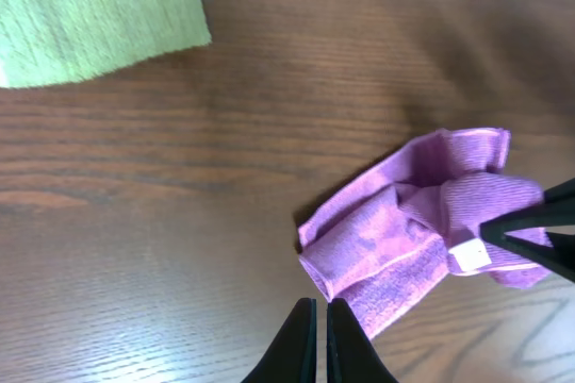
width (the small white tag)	2.2cm.
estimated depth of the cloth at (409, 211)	29.1cm.
